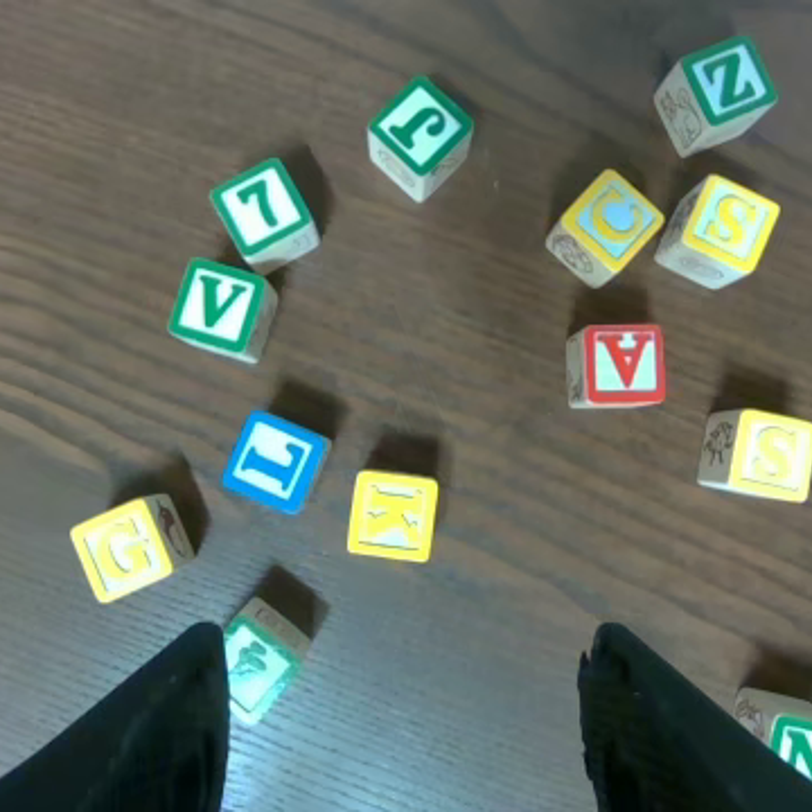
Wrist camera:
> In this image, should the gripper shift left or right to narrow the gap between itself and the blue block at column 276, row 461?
Left
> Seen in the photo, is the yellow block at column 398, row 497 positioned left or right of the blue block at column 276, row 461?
Right
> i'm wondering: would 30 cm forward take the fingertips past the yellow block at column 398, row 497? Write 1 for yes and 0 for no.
1
